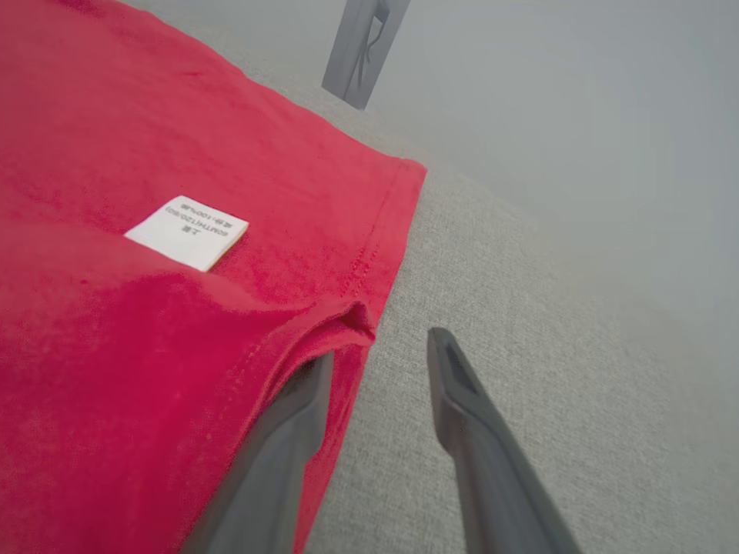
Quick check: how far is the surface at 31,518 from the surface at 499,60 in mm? 555 millimetres
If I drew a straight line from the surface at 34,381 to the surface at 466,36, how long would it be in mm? 531 millimetres
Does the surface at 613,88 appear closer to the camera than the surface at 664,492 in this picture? nope
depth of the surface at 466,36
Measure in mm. 470 millimetres
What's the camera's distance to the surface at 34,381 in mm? 87 millimetres
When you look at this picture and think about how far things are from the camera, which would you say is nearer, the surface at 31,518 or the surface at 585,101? the surface at 31,518
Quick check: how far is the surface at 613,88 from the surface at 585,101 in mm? 31 millimetres
